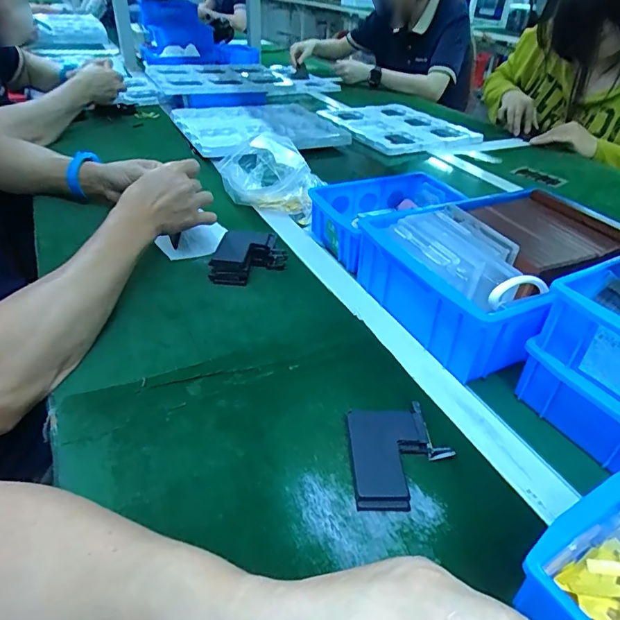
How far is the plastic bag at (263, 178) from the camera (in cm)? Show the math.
Edges: (216, 166), (310, 197)
True span ≈ 14.9 cm
Span in the image = √((310 − 216)² + (197 − 166)²) = 99 px
Focal length ≈ 450 px
Depth = focal length × true span ÷ span in the image = 450 × 14.9 ÷ 99 = 67.7 cm
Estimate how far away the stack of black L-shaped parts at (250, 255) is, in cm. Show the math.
Edges: (209, 260), (287, 260)
True span ≈ 9.3 cm
Span in the image = 287 − 209 = 78 px
Depth = focal length × true span ÷ span in the image = 450 × 9.3 ÷ 78 = 53.7 cm
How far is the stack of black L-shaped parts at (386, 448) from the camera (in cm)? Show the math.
Edges: (400, 410), (400, 511)
True span ≈ 7.7 cm
Span in the image = 511 − 410 = 101 px
Depth = focal length × true span ÷ span in the image = 450 × 7.7 ÷ 101 = 34.3 cm
